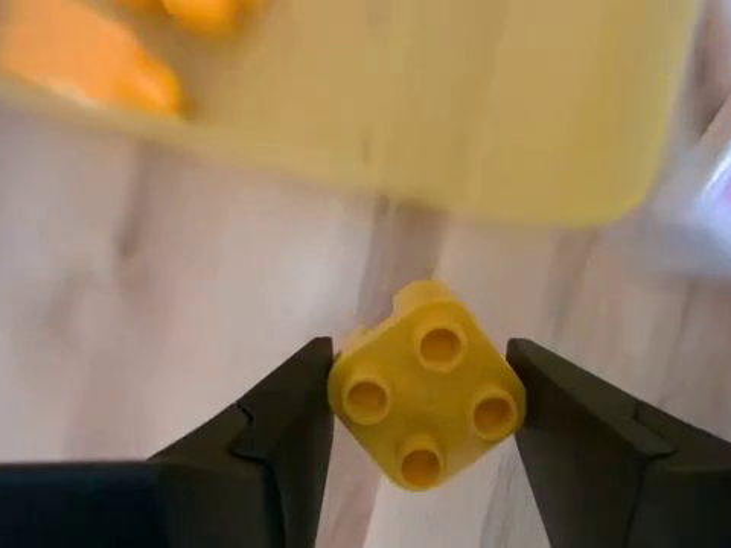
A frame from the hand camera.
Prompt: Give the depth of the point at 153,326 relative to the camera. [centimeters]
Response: 20.2 centimetres.

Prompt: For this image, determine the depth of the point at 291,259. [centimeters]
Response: 19.9 centimetres.

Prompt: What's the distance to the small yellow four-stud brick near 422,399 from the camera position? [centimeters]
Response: 8.8 centimetres.

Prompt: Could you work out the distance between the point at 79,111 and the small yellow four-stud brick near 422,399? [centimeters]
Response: 19.6 centimetres.

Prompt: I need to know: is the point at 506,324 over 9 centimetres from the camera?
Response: Yes.

